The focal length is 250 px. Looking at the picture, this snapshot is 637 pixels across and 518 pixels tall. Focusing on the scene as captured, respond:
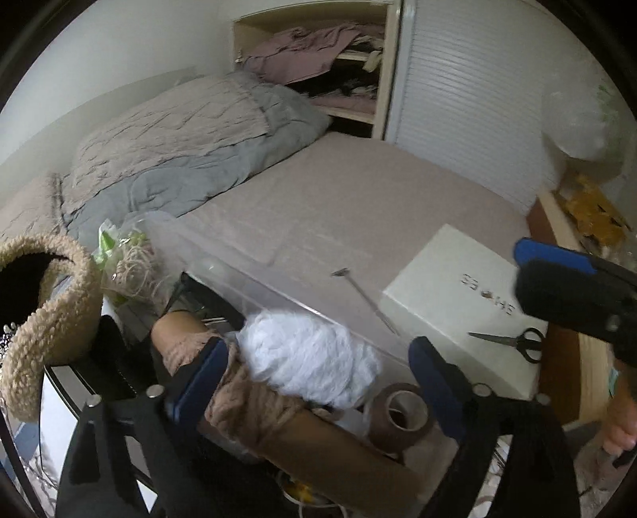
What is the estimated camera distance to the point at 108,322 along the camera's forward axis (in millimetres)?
141

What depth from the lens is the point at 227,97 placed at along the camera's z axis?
0.621 metres

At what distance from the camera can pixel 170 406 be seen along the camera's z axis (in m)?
0.061

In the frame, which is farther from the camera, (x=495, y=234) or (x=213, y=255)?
(x=495, y=234)

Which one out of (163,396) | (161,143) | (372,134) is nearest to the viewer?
(163,396)

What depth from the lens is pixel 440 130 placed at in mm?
672

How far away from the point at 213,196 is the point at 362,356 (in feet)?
2.056

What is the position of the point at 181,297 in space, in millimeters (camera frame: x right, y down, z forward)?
(-99, 18, 161)

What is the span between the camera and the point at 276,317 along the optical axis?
0.472ft

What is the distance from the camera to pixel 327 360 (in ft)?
0.430

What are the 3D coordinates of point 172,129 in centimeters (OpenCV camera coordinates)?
(-41.7, -41.9, 53.3)

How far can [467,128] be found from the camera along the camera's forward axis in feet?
1.987

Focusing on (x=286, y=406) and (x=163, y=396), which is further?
(x=286, y=406)

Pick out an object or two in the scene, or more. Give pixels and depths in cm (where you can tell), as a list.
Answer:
- clear plastic bin (279,287)
- fuzzy tan bag (43,319)
- thin metal needle (366,299)
- brown yarn spool (255,403): 12.2 cm
- white shoe box (457,311): 34.3 cm

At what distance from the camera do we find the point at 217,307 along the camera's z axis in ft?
0.544

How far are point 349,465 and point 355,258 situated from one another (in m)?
0.397

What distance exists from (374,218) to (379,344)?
0.453 meters

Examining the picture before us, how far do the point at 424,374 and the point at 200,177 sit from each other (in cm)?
69.7
